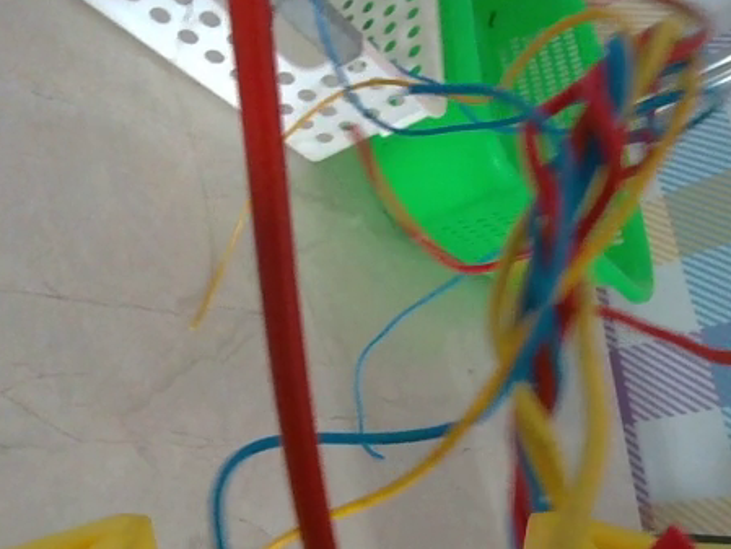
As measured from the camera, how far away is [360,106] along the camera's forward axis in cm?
31.5

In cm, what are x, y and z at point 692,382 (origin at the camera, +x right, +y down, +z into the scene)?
(35.0, 11.6, 69.2)

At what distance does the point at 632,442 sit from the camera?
707mm

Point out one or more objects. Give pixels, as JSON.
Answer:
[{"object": "red cable", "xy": [279, 321]}]

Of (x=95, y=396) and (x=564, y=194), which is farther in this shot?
(x=95, y=396)

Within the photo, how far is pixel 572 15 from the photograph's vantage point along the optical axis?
614 mm

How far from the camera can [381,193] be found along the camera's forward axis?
397 millimetres

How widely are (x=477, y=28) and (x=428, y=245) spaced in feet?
1.04

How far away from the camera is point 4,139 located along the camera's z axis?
22.1 centimetres

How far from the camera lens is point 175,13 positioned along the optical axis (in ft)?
0.88

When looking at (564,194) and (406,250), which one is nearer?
(564,194)

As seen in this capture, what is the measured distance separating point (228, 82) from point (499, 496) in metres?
0.30

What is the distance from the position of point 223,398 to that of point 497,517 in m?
0.22

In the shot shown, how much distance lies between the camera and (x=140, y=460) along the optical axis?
221 millimetres

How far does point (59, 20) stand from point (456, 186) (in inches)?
8.15

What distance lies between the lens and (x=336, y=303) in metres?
0.34

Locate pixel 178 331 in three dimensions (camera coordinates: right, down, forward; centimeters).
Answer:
(-7.5, 2.3, 25.3)

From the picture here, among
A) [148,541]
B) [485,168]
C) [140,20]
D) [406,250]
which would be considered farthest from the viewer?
[406,250]
